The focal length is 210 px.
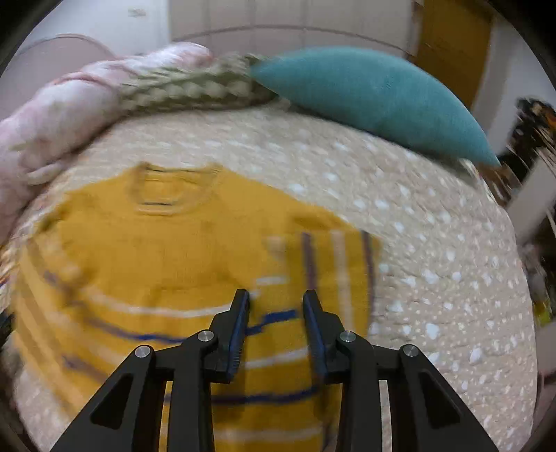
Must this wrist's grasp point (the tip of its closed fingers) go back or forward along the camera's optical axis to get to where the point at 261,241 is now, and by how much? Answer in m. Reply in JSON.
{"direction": "forward", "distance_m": 0.037}

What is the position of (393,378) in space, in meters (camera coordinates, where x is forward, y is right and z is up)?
(0.061, 0.047, -0.055)

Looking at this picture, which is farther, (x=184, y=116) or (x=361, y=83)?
(x=184, y=116)

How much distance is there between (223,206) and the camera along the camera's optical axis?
0.196m

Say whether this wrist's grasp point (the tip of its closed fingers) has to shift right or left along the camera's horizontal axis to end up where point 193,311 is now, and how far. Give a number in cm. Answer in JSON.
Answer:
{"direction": "left", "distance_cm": 6.0}

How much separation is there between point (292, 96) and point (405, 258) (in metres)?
0.286

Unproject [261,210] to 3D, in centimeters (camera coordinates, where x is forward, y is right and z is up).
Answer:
(19.0, -1.2, 2.5)

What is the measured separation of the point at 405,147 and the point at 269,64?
0.253 meters

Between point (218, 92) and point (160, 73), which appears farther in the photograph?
point (160, 73)

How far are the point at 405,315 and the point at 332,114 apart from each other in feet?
0.970

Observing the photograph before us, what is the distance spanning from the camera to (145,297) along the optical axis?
14.7cm

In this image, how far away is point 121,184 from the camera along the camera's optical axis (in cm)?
23.4

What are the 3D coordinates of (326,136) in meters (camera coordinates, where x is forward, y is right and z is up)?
(0.280, 0.075, 0.148)

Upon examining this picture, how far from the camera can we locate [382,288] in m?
0.169

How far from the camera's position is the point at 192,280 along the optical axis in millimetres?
155

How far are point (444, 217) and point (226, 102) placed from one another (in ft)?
1.342

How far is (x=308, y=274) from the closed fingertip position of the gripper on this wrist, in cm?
2.9

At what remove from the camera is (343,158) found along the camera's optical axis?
0.853 feet

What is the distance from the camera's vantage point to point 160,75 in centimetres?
36.1

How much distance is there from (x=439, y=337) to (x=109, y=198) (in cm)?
41.2

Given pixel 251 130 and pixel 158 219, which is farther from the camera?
pixel 251 130

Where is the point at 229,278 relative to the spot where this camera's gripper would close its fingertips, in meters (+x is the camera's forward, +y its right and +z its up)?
(0.026, -0.035, 0.007)

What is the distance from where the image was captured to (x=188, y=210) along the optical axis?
0.197 metres

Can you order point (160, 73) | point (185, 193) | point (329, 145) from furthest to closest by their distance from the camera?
point (160, 73)
point (329, 145)
point (185, 193)

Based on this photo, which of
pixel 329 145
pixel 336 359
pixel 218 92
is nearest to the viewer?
pixel 336 359

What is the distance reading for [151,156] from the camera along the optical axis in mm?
295

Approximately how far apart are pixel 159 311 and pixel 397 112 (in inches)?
14.87
